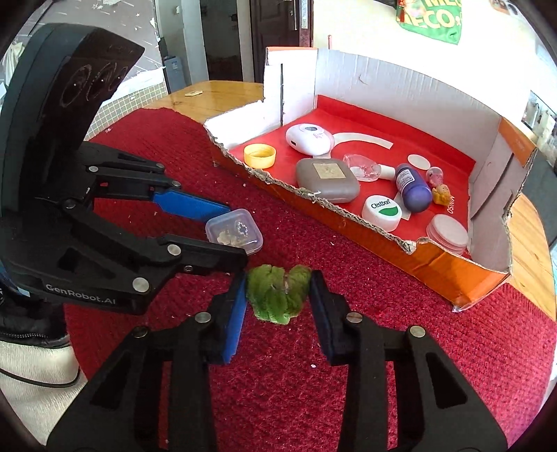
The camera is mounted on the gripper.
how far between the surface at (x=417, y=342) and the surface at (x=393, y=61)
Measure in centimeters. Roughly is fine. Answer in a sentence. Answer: In the real scene, the surface at (x=417, y=342) and the surface at (x=393, y=61) are separated by 119cm, point to point.
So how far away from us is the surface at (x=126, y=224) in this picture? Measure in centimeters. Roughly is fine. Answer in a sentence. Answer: The distance between the lens and the surface at (x=126, y=224) is 16cm.
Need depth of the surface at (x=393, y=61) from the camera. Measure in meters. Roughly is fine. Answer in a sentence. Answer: Measured from the camera, the surface at (x=393, y=61) is 0.72m away.
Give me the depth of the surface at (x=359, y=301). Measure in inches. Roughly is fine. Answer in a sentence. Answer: The surface at (x=359, y=301) appears at a camera distance of 5in.
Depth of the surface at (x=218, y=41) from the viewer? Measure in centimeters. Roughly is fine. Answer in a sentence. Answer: The z-distance from the camera to the surface at (x=218, y=41) is 152cm.
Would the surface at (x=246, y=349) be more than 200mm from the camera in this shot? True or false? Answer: False
